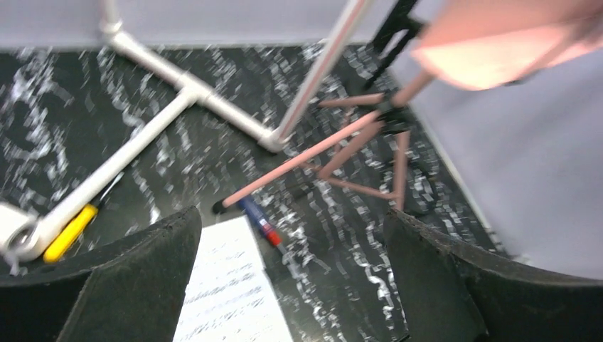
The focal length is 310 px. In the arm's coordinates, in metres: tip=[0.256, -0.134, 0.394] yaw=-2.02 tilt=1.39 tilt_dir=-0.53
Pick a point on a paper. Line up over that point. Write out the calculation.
Paper: pixel (231, 311)
Going straight down, the gripper lands at: (195, 298)
Offset right in the picture ≈ 0.056 m
Offset up in the picture ≈ -0.017 m
Picture right, in the arm's axes = (cos(yaw), sin(yaw)) = (cos(-2.02), sin(-2.02)) = (-0.434, -0.901)
Picture up, in the arm's axes = (-sin(yaw), cos(yaw)) = (0.901, -0.434)
Move = offset right × picture right + offset up × picture up = 0.056 × (-0.434, -0.901) + (-0.017) × (0.901, -0.434) = (-0.040, -0.043) m
New position = tip + move = (0.256, -0.134) + (-0.040, -0.043) = (0.216, -0.177) m
Length of the move = √((-0.040)² + (-0.043)²) = 0.059 m
Lined up already (within 0.02 m)? 0.059 ≥ 0.02, so no
